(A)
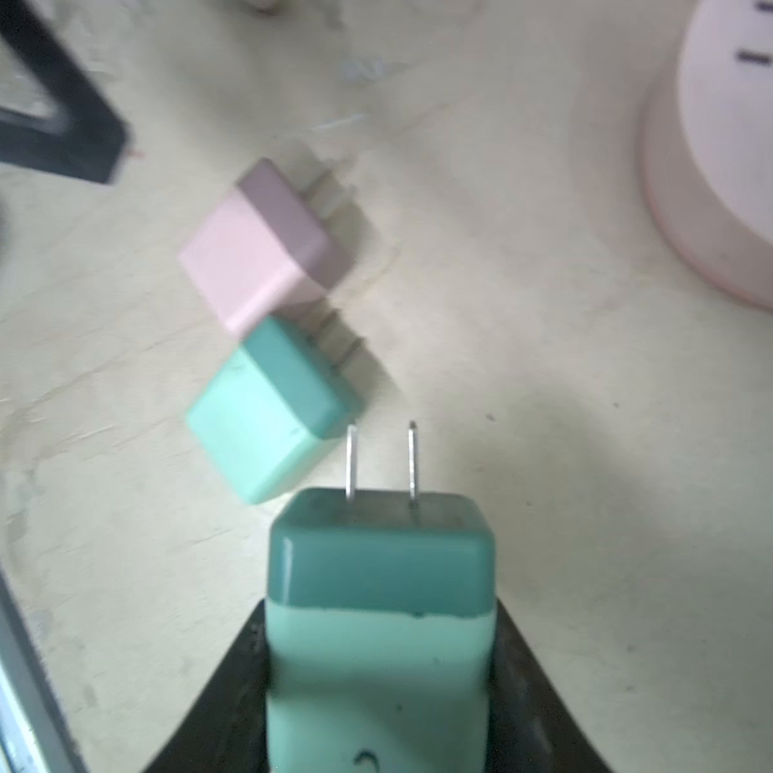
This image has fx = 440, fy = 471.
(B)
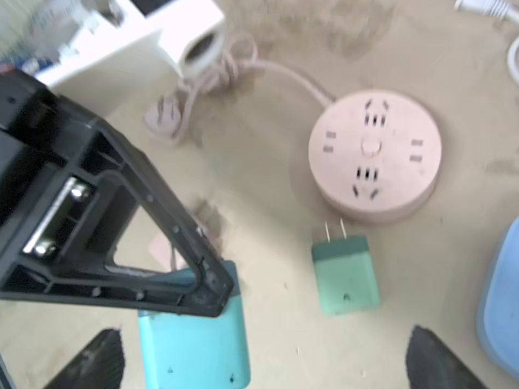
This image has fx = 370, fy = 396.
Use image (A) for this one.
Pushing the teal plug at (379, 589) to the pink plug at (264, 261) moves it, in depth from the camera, farther
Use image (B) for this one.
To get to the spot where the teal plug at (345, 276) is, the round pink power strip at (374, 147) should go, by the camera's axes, 30 millimeters to the left, 83 millimeters down and 33 millimeters back.
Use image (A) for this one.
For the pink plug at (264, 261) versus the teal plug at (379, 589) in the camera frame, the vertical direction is up.
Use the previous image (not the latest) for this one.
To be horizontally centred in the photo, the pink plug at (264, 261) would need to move right.
